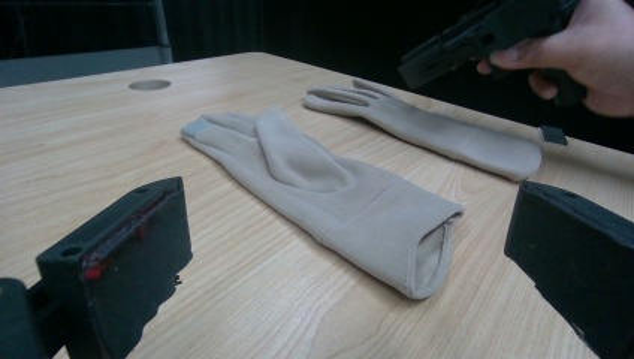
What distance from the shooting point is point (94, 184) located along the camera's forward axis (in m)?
0.224

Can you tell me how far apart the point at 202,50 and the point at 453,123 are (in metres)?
1.397

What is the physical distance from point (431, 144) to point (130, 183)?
250 millimetres

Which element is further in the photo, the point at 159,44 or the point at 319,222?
the point at 159,44

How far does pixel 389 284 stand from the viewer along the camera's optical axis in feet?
0.547

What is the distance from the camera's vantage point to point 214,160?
263 mm

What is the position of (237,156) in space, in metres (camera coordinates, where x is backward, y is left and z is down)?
(-0.257, 0.063, -0.019)

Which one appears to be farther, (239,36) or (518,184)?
(239,36)

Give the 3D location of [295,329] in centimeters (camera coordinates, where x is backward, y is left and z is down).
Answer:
(-14.2, 1.0, 6.6)

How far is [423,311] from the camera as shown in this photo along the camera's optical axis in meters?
0.154

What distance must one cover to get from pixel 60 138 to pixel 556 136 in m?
0.476

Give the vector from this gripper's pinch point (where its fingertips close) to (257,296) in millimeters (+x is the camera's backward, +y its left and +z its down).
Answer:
(-42, 38, 49)

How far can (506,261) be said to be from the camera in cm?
18.6

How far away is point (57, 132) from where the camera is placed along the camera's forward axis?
0.949 feet

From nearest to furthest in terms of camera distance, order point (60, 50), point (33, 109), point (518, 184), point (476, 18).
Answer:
point (518, 184)
point (476, 18)
point (33, 109)
point (60, 50)

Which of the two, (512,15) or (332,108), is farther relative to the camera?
(332,108)

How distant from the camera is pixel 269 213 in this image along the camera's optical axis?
21.1cm

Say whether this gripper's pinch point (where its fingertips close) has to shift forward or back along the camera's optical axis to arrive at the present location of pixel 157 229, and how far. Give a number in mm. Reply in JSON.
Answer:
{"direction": "back", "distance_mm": 37}

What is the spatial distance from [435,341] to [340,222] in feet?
0.279

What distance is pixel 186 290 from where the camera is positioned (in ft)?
0.510

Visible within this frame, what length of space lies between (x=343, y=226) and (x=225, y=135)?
0.137 meters

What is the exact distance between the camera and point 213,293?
0.510 feet

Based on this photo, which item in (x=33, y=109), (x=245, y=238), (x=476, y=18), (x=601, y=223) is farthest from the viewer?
(x=33, y=109)

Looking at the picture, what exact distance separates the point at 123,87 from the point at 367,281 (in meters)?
0.394

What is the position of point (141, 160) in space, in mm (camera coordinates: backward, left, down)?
(-255, 139, -15)

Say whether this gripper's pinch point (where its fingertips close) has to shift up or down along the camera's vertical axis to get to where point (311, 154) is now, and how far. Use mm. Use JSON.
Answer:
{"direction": "up", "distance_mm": 27}

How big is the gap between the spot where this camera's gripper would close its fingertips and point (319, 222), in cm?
9.1
